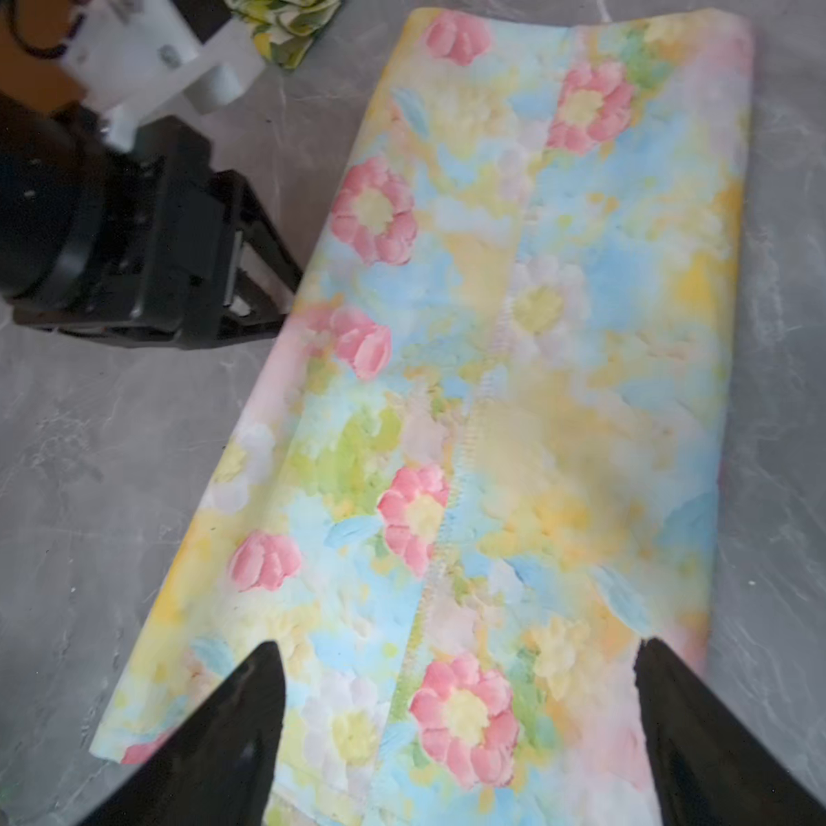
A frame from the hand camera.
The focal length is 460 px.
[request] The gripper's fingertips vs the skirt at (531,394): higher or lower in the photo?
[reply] Lower
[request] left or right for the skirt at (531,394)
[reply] Right!
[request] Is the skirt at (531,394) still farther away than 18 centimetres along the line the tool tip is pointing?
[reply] no
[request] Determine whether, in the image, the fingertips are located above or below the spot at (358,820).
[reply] Above
